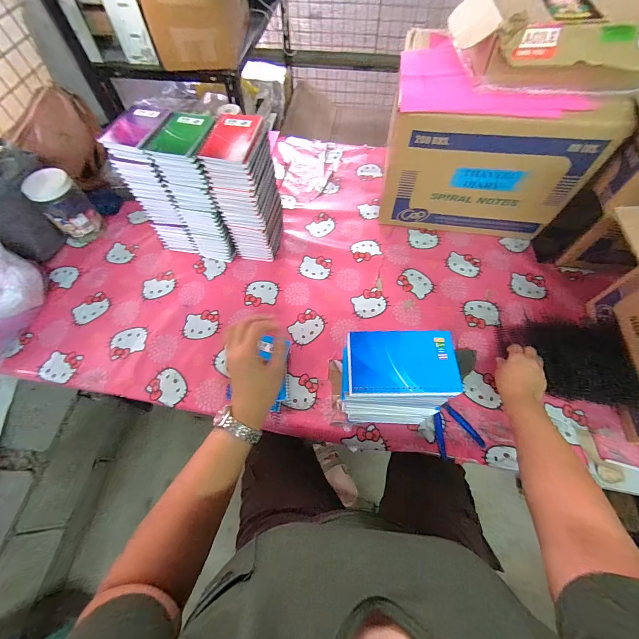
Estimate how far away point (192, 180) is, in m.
0.622
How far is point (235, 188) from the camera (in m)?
0.621
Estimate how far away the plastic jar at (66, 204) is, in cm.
76.9
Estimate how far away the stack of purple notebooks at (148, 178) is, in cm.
69.8
